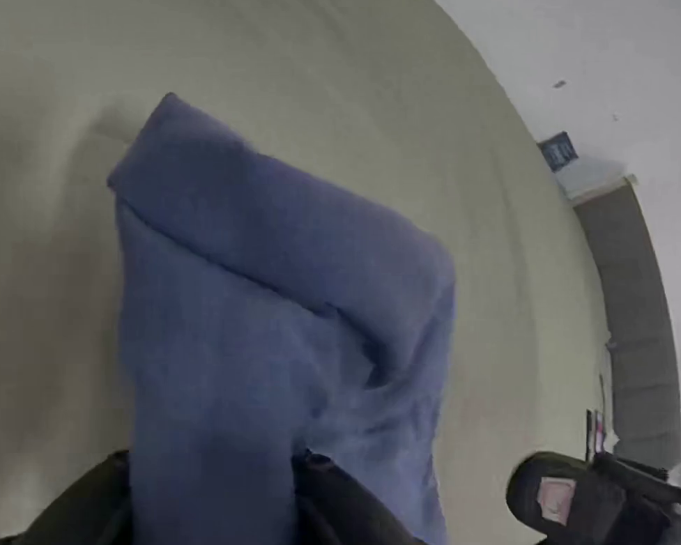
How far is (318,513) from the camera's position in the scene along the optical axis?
2.95 inches

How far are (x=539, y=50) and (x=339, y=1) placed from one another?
3.417 feet

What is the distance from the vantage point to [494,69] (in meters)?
1.118

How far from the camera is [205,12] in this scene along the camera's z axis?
0.178m

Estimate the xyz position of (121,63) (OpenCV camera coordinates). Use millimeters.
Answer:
(-89, -93, 137)

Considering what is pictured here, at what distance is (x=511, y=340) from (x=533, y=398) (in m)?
0.099

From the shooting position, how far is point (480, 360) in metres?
0.318

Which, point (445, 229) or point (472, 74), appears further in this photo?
point (472, 74)

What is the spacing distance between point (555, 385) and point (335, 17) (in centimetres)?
56.2

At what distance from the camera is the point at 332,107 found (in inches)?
9.44

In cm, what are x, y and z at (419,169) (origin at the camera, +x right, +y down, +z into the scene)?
(6.7, -8.2, 31.5)

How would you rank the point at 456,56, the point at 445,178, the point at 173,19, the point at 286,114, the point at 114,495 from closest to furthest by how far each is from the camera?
the point at 114,495 < the point at 173,19 < the point at 286,114 < the point at 445,178 < the point at 456,56

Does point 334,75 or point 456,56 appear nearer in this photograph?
point 334,75

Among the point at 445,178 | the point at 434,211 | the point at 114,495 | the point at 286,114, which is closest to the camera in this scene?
the point at 114,495

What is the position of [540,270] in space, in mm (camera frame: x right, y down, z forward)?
(321, -3, 593)

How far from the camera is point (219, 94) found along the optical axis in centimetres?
17.2

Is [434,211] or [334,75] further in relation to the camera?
[434,211]

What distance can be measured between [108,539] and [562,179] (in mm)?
1866

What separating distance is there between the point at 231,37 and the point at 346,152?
0.310 ft

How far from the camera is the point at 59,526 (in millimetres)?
50

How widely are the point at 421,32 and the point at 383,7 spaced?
0.396 ft

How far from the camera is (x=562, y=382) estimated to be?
597mm

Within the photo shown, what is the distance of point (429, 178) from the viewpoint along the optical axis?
325 mm
